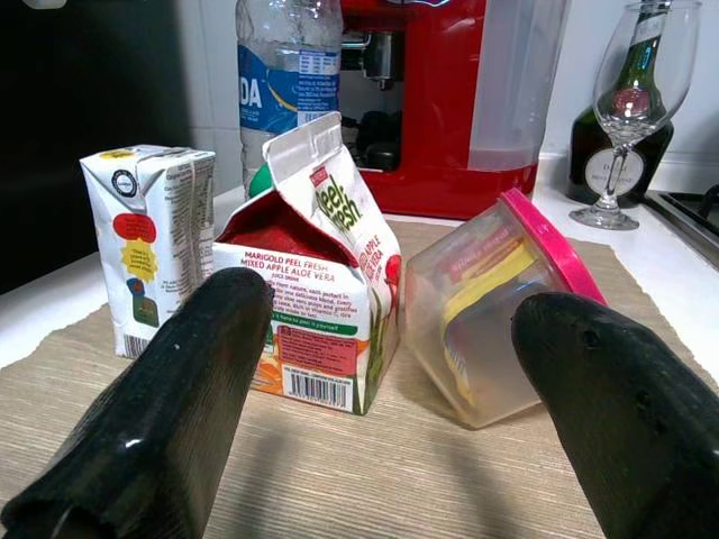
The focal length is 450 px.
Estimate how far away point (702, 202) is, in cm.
46.0
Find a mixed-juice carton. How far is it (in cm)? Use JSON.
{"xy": [318, 314], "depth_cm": 17.2}
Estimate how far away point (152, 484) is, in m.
0.054
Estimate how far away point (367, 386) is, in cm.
18.6
